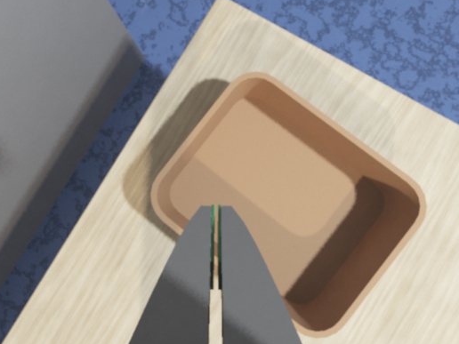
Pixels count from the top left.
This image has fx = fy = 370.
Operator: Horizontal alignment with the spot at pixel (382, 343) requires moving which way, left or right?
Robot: right
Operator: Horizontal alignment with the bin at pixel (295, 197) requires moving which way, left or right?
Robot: right
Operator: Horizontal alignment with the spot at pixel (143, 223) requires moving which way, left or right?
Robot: left
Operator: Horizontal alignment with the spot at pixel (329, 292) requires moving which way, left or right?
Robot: right
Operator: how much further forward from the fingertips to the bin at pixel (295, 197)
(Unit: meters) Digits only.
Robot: 0.311
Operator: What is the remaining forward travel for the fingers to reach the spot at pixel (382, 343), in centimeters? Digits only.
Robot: 23.3
